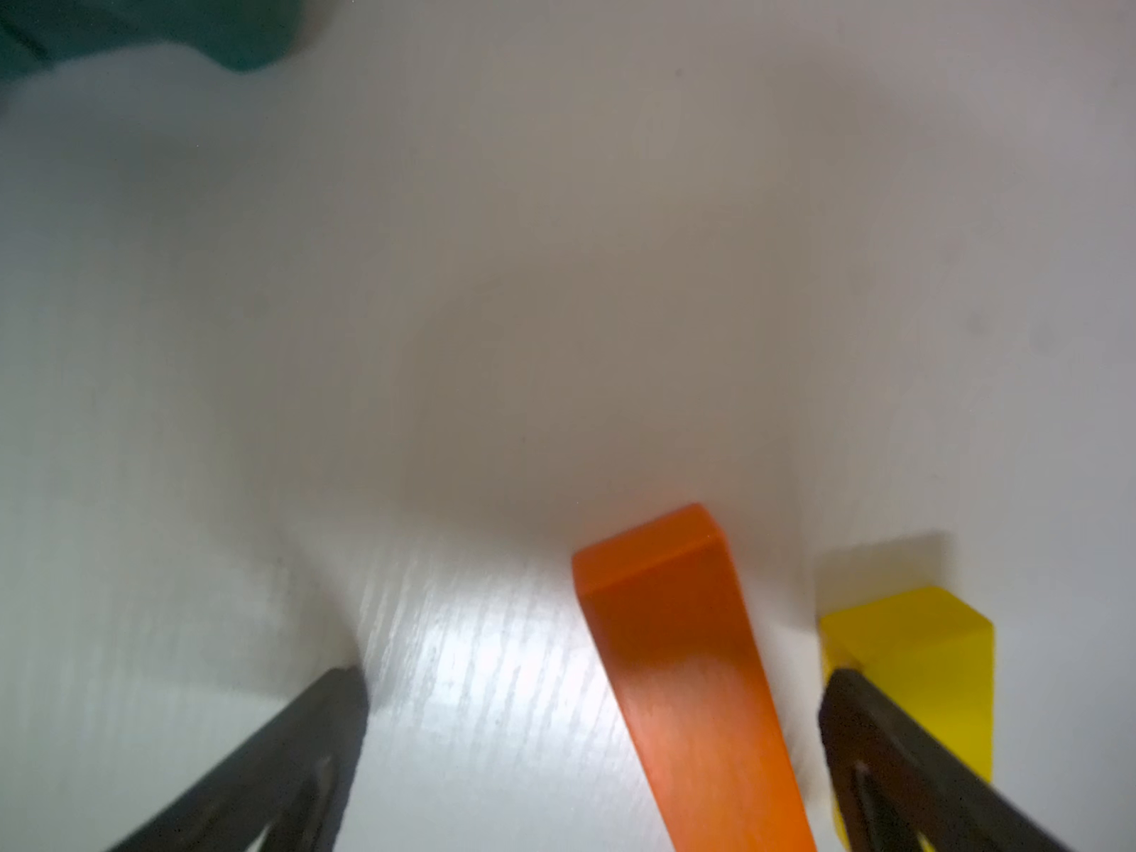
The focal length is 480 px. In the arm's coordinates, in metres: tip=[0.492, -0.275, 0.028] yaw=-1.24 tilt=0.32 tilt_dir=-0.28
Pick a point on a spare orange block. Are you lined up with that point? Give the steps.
Spare orange block: pixel (681, 664)
Where the gripper would land: (588, 667)
Offset right in the image ≈ 0.015 m
Offset up in the image ≈ 0.011 m
Image right, in the arm's axes = (cos(yaw), sin(yaw)) = (cos(-1.24), sin(-1.24)) = (0.325, -0.946)
Image up, in the arm's axes = (-sin(yaw), cos(yaw)) = (0.946, 0.325)
Move = offset right × image right + offset up × image up = 0.015 × (0.325, -0.946) + 0.011 × (0.946, 0.325) = (0.015, -0.011) m
Goal = tip + move = (0.492, -0.275) + (0.015, -0.011) = (0.507, -0.286) m
Distance to move = √(0.015² + (-0.011)²) = 0.019 m
Lined up (within 0.02 m)? 0.019 < 0.02, so yes
